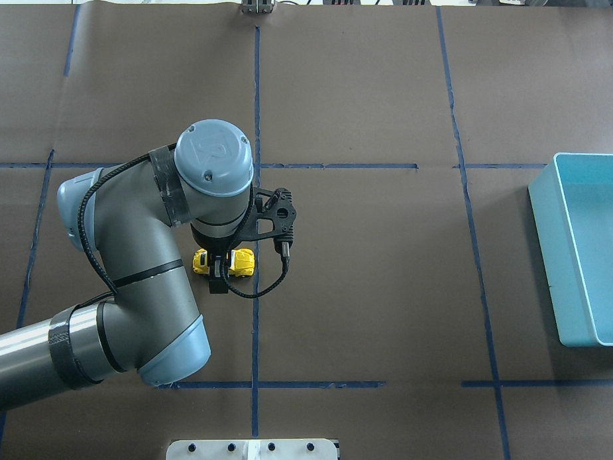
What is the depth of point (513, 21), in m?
1.029
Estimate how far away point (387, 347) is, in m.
0.784
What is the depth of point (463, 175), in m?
0.895
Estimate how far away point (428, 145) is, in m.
0.923
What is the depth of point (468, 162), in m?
0.902
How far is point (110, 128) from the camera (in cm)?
92.9
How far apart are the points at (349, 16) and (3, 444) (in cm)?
104.5
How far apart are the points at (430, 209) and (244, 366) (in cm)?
44.6
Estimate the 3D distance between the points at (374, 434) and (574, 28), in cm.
96.4
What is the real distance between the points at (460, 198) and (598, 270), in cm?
26.4
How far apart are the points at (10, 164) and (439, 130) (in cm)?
84.7
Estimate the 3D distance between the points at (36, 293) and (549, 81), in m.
1.092
